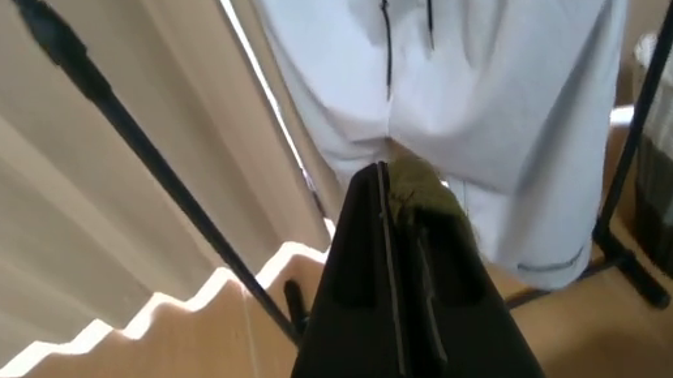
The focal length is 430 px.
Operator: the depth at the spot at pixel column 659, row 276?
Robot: 84.3 centimeters
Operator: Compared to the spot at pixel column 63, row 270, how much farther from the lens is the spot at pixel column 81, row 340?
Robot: 17.8 centimeters
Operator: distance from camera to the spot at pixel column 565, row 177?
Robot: 44.2 centimeters
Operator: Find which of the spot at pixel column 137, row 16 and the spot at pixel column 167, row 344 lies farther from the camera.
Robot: the spot at pixel column 167, row 344
